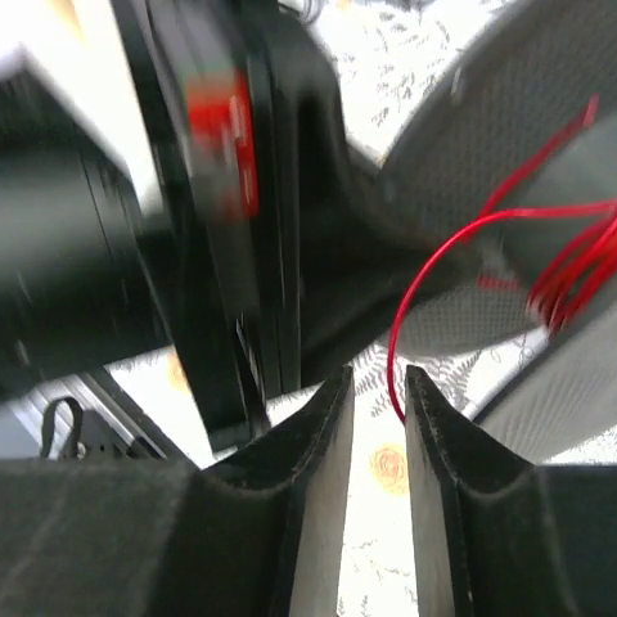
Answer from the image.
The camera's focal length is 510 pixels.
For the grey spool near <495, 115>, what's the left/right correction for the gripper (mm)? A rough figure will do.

29 millimetres right.

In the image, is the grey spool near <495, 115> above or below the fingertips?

Above.

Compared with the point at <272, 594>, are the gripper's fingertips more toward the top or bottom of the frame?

Top.

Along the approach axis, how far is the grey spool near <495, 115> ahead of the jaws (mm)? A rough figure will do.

37 millimetres.

